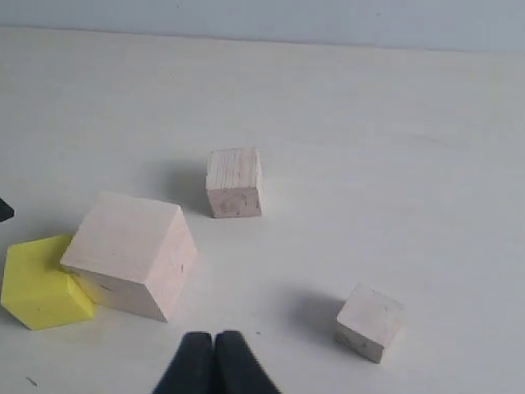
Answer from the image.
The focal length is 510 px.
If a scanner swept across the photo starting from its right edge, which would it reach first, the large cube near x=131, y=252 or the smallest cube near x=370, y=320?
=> the smallest cube
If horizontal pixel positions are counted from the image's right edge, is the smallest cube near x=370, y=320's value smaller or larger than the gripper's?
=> smaller
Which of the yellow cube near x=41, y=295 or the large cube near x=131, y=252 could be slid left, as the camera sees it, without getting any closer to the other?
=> the yellow cube
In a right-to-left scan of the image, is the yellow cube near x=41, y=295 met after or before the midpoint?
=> after
